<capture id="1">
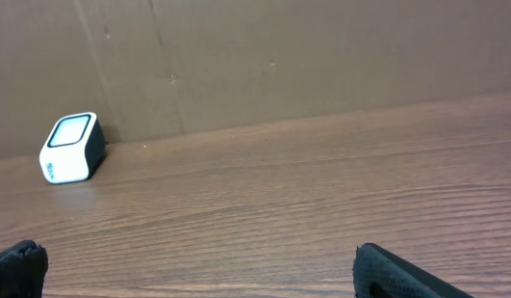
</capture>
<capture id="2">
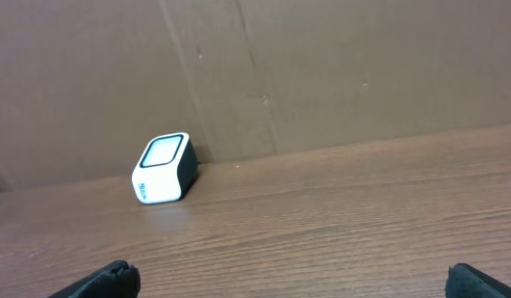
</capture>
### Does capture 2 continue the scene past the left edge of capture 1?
yes

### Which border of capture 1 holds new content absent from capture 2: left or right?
right

